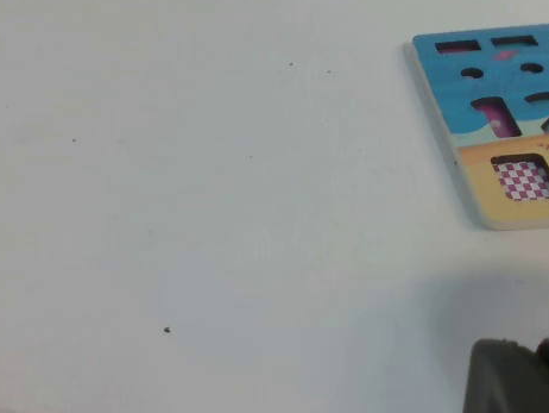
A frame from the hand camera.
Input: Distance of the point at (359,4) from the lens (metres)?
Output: 0.514 metres
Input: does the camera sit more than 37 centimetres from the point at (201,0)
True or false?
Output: true
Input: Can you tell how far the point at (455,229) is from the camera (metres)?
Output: 0.319 metres
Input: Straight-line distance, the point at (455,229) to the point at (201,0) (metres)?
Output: 0.298 metres
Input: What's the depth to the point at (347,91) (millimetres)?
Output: 420 millimetres
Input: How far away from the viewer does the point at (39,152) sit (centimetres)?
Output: 38.2 centimetres
